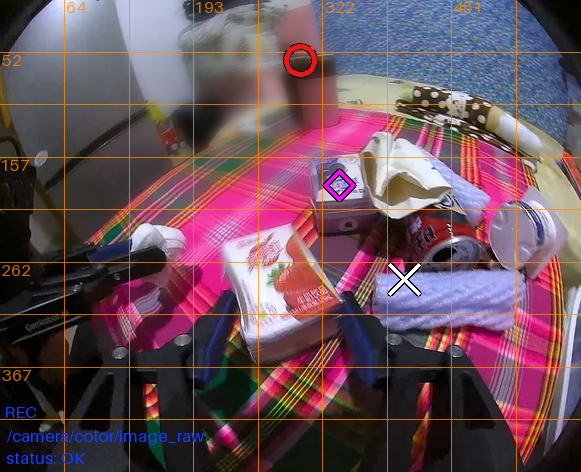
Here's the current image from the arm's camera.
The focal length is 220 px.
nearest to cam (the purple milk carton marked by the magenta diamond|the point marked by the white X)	The point marked by the white X
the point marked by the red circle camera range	26.8 centimetres
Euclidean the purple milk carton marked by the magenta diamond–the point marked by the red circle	26.3 centimetres
